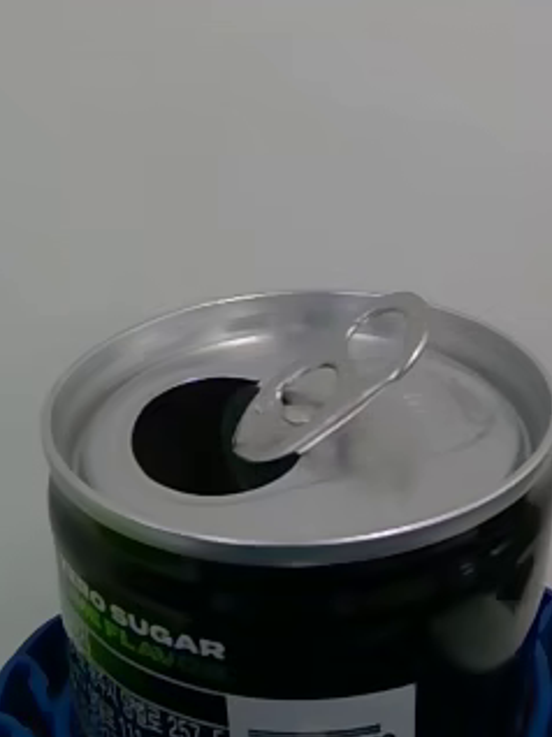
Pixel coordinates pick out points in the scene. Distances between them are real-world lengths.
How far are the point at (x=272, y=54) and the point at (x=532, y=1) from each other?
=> 0.075 metres.
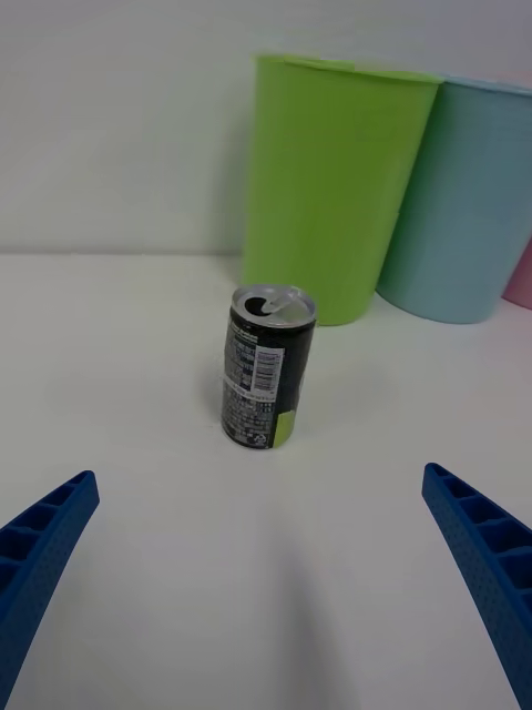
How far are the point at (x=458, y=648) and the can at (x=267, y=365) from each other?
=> 0.170 metres.
